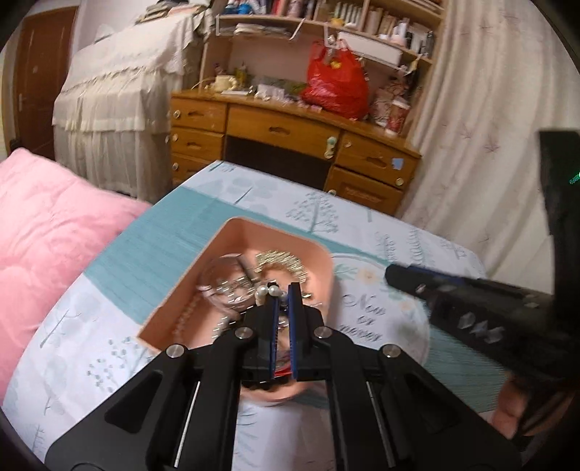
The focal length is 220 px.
Query: Depth difference? the spot at column 154, row 185 vs. the spot at column 320, row 82.
[A] 42 cm
[B] 29 cm
Result: B
Query: Let me know the depth of the spot at column 472, row 221.
[A] 47 cm
[B] 10 cm
[C] 22 cm
Result: A
Query: Which object lies further away from the lens, the spot at column 364, row 119 or the spot at column 222, row 276?
[A] the spot at column 222, row 276
[B] the spot at column 364, row 119
Result: B
Query: Which is farther away in this picture, the spot at column 382, row 84 or the spot at column 435, row 343?
[A] the spot at column 435, row 343
[B] the spot at column 382, row 84
Result: B
Query: Next, the distance between the spot at column 320, row 82 and the spot at column 364, row 119.
[A] 25 cm
[B] 36 cm
Result: B
Query: Estimate, in the real 3D scene, the distance from the spot at column 222, row 276 to the spot at column 382, row 84.
[A] 135 cm
[B] 65 cm
[C] 283 cm
[D] 594 cm
Result: A
